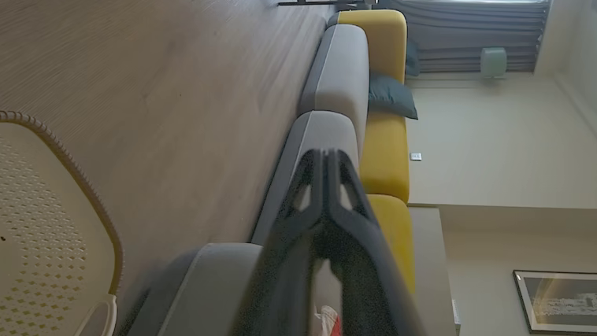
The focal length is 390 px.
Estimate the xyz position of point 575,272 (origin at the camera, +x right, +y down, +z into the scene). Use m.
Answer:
(1.790, 0.689, 2.424)

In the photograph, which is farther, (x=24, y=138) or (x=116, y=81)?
(x=116, y=81)

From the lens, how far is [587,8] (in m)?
3.043

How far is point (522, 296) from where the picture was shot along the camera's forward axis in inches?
93.41

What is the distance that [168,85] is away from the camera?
904mm

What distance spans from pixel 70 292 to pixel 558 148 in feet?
10.804

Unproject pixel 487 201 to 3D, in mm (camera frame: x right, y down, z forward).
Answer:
(1267, 230, 2531)

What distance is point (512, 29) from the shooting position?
3435 mm

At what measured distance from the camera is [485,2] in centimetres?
330.3

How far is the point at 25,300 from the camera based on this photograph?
53.7 centimetres

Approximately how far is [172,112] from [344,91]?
1.274m

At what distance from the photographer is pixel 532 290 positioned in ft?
7.836

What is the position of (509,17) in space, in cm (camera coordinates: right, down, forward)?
(202.3, -144.0, 336.3)

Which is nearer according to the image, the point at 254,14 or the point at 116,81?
the point at 116,81

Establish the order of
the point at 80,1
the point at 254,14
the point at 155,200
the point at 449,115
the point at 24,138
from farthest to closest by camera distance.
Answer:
the point at 449,115 > the point at 254,14 > the point at 155,200 > the point at 80,1 > the point at 24,138

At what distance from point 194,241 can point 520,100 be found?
3387 mm

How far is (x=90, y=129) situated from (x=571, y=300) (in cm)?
274.1

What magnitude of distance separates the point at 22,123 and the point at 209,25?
0.765 metres

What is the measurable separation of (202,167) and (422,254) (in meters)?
1.625

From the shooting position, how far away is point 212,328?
0.712 meters

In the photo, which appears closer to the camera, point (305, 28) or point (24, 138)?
point (24, 138)

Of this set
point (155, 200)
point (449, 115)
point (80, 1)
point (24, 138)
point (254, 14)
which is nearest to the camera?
point (24, 138)

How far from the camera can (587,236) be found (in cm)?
255.8
